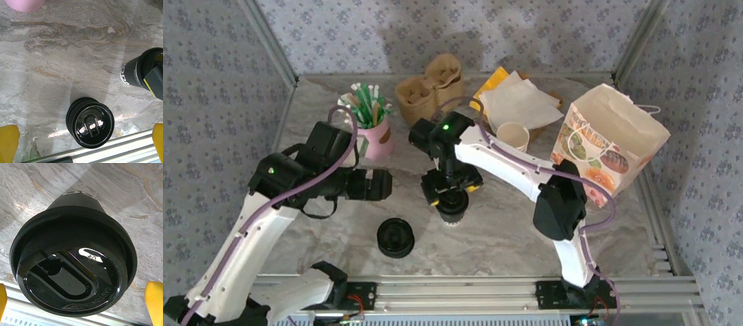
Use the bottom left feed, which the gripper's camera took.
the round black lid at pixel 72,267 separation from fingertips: 15 millimetres.
